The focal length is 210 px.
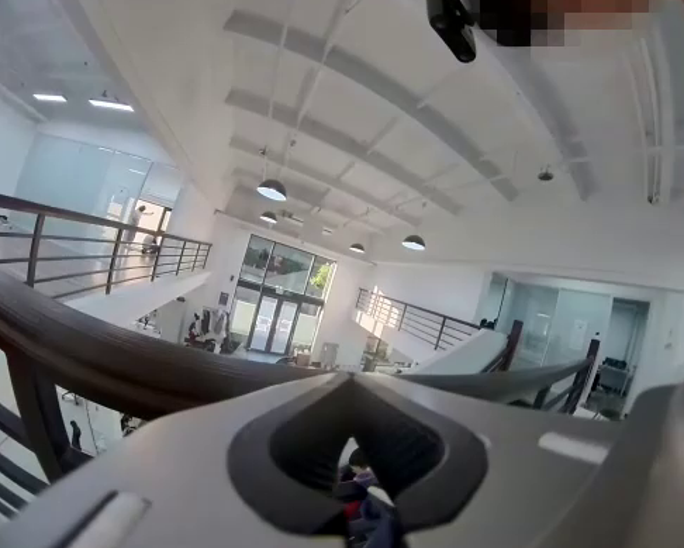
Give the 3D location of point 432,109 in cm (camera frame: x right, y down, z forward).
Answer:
(119.0, -221.5, 229.3)

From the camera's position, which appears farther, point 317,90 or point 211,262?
point 211,262

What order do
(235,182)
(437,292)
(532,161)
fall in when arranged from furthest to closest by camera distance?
1. (235,182)
2. (437,292)
3. (532,161)

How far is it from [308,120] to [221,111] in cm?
156.9

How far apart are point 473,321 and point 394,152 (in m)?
3.688

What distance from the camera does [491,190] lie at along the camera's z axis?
3.451m

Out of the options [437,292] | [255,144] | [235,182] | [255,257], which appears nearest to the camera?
[255,144]

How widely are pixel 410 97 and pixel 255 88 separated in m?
2.388

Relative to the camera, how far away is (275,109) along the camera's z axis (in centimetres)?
299.8

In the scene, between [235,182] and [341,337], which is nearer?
[235,182]

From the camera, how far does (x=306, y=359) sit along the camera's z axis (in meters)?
7.445

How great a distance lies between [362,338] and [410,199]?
17.764ft

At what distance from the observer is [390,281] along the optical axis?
6.496m

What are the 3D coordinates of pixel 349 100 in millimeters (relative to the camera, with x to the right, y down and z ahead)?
(89, -2527, 2609)

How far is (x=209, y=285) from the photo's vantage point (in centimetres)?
625.7

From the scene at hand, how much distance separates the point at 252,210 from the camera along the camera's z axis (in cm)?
634.5

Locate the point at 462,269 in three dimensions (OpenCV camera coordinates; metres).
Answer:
(2.724, -0.097, 4.421)

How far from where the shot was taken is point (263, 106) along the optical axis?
2948 millimetres

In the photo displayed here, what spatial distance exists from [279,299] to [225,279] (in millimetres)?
1878

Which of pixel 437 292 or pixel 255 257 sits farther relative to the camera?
pixel 255 257

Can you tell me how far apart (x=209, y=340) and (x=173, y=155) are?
571.7cm

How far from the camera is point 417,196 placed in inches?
174.14

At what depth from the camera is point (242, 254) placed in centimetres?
658.9
